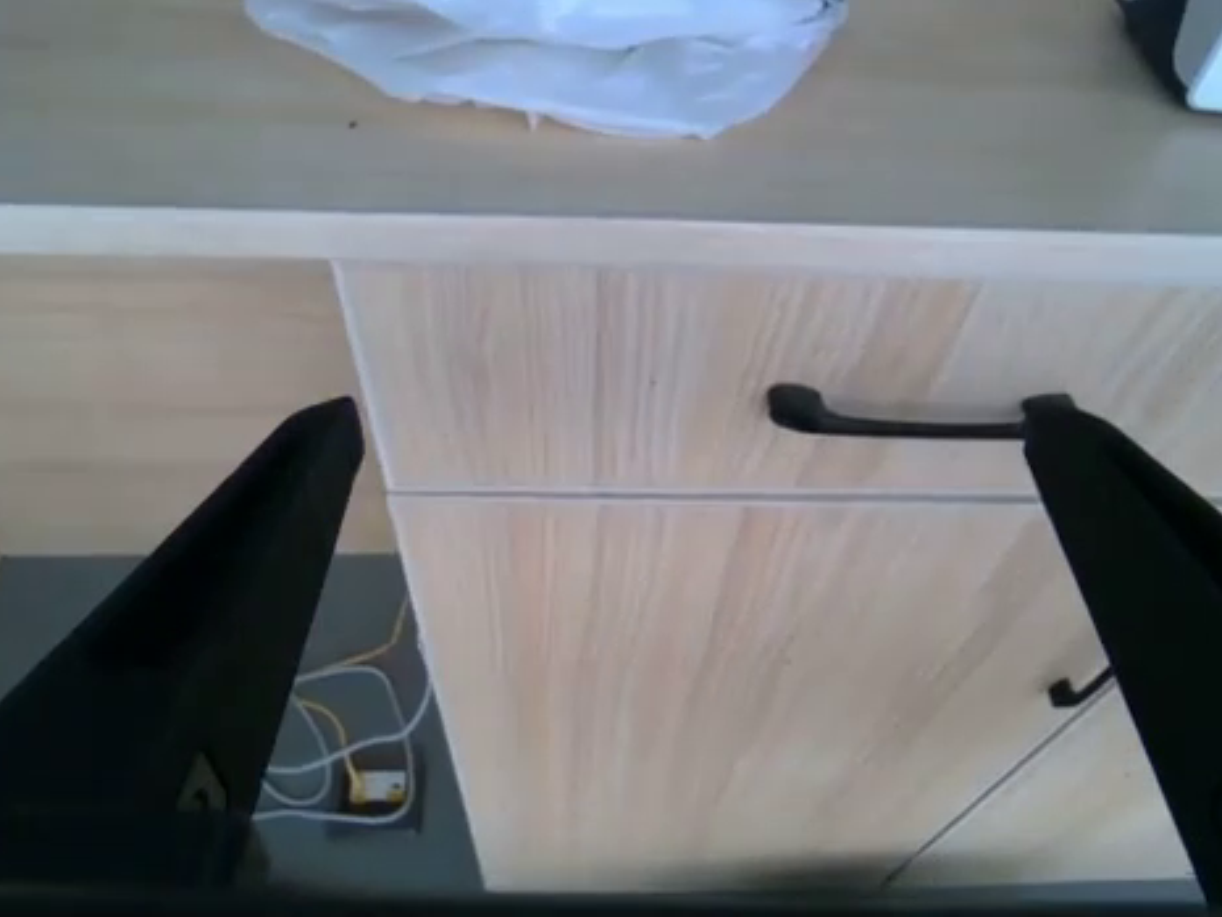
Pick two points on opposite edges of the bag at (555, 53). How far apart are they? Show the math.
True size ≈ 17.4 cm
Edge pixels: (319, 53), (818, 53)
Size in pixels = 818 − 319 = 499 px
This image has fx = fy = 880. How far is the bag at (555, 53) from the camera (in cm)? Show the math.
Distance from the camera = focal length × true size ÷ size in pixels = 880 × 17.4 ÷ 499 = 30.7 cm
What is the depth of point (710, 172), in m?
0.288
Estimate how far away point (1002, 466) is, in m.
0.369
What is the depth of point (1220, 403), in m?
0.345
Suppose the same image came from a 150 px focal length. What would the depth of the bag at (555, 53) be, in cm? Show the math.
Distance from the camera = focal length × true size ÷ size in pixels = 150 × 17.4 ÷ 499 = 5.2 cm
